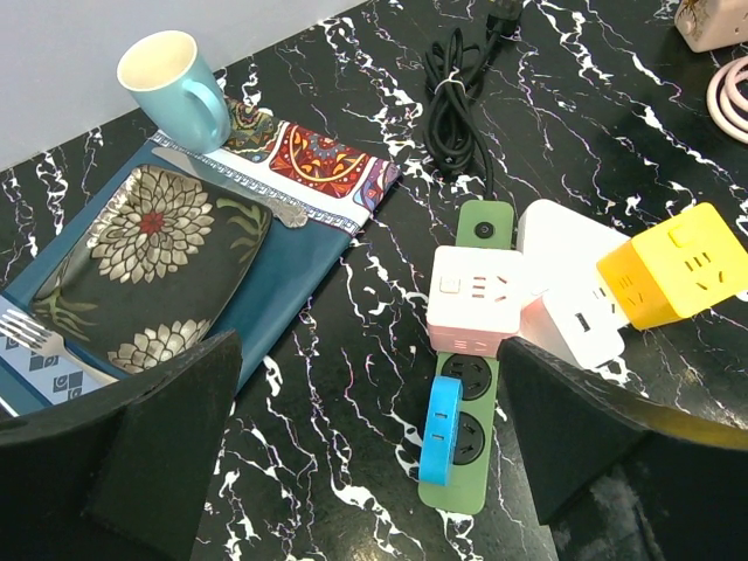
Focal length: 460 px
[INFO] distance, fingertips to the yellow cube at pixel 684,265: 24 centimeters
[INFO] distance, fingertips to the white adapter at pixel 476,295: 16 centimeters
